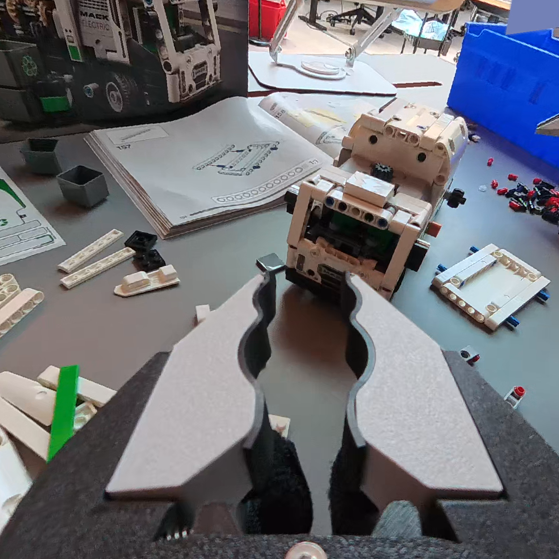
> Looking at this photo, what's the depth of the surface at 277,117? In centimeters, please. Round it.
44 centimeters
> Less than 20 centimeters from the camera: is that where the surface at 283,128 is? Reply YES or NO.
NO
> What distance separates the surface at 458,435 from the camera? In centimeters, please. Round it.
7 centimeters
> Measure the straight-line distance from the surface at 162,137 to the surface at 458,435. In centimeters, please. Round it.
39 centimeters
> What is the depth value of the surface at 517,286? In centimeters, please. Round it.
26 centimeters
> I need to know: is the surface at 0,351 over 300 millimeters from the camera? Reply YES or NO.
NO
